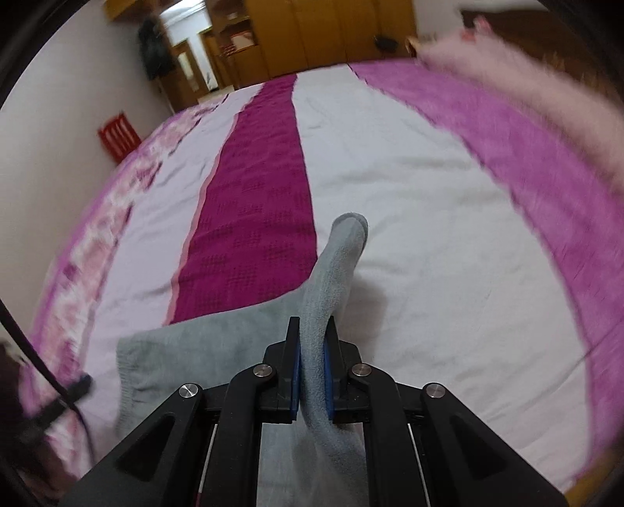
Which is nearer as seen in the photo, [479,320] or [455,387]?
[455,387]

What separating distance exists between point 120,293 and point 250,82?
9.053ft

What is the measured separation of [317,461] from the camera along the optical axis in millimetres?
137

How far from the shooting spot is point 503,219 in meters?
0.23

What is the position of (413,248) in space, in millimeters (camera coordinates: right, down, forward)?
(109, -14, 242)

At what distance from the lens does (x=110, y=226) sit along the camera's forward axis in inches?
16.97

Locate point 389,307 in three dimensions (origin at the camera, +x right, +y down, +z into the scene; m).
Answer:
(0.073, 0.043, 0.212)

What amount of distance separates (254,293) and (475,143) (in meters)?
0.45

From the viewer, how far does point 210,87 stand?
218.6 centimetres

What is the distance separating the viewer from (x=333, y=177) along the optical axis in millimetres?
336

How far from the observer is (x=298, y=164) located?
37.8cm

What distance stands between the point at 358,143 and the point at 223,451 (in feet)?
1.44

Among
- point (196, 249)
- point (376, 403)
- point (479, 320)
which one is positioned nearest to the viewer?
point (376, 403)

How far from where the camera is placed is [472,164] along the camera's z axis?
298 mm

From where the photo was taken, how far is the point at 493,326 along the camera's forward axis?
173 millimetres

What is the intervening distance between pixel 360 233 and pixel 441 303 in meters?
0.12

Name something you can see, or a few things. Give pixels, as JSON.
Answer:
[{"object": "wardrobe", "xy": [312, 35]}]

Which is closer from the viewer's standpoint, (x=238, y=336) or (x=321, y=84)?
(x=238, y=336)
